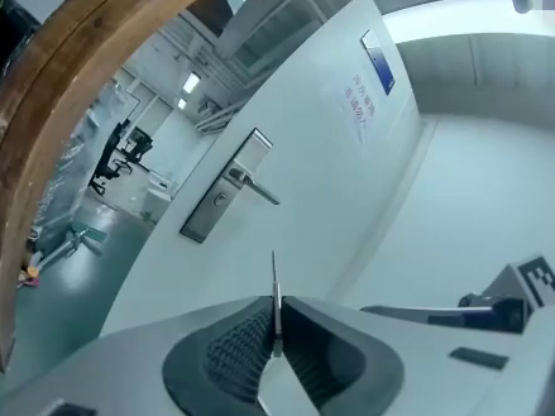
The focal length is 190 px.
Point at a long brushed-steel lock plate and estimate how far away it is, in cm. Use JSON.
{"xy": [223, 191], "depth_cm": 48.6}
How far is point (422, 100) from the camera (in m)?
1.100
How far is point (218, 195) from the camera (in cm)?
48.2
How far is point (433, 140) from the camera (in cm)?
93.6
